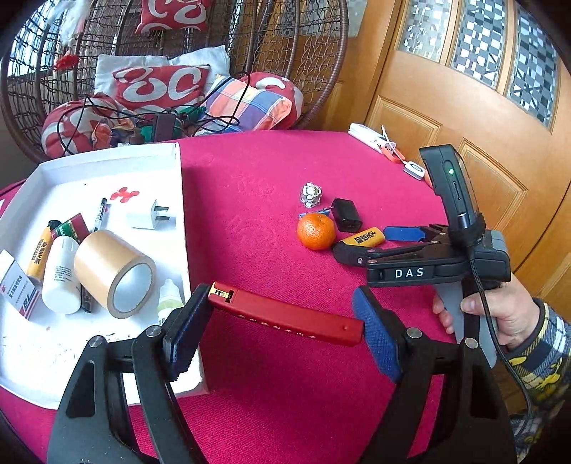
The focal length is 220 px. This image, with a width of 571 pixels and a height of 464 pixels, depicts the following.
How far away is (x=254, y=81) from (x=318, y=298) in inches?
23.97

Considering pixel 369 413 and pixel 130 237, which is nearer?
pixel 369 413

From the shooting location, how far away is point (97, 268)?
4.07 inches

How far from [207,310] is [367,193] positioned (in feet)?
1.100

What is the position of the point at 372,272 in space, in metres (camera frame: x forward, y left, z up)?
(0.161, -0.070, -0.031)

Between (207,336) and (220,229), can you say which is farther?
(220,229)

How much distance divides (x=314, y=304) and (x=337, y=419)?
0.102 m

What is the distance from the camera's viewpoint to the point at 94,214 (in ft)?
0.616

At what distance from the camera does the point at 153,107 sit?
56.2cm

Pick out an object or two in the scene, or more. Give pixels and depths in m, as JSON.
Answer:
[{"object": "tape roll", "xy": [114, 273], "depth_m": 0.104}, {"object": "white tray", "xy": [177, 200], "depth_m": 0.184}, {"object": "small dropper bottle", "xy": [170, 298], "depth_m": 0.136}]

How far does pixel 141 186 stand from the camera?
0.243 meters

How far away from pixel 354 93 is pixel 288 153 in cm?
45.7

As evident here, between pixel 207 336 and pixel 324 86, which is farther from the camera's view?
pixel 324 86

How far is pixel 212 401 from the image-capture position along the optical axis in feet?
0.353

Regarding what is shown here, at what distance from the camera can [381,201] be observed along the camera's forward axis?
352mm

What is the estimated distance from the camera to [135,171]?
263mm

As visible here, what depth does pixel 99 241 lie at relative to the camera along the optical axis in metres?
0.115

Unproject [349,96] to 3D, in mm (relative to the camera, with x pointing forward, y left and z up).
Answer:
(643, -235, 481)
